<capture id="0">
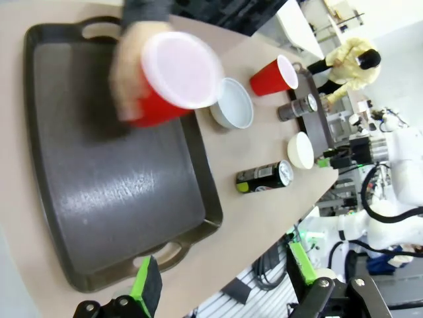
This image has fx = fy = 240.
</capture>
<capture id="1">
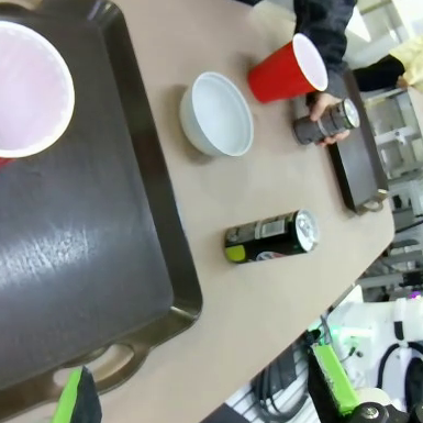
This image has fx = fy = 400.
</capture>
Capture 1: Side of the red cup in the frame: right.
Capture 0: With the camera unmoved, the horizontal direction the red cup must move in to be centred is left.
